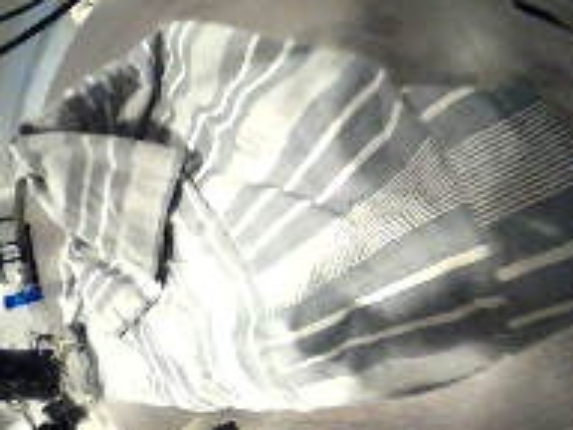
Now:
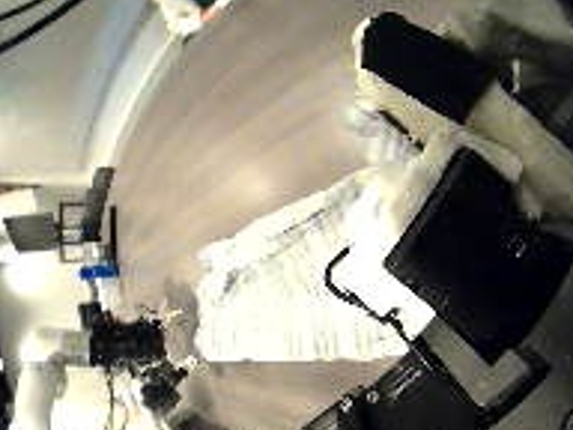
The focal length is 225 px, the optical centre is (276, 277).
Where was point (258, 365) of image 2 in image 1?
[150, 412]
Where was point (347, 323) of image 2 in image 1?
[199, 394]
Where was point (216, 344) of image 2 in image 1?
[113, 385]
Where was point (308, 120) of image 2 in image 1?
hidden
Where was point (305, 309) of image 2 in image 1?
[157, 365]
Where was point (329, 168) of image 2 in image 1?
hidden
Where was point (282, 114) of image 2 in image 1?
hidden
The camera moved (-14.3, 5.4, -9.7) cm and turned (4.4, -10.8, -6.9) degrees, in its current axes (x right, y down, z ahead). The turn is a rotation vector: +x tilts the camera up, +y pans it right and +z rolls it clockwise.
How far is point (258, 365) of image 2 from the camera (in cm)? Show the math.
Same point in image 1: (150, 412)
Lens distortion: too large to triangulate
Depth ~ 43.2 cm
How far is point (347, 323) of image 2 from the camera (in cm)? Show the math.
Same point in image 1: (199, 394)
Lens distortion: too large to triangulate
Depth ~ 28.8 cm
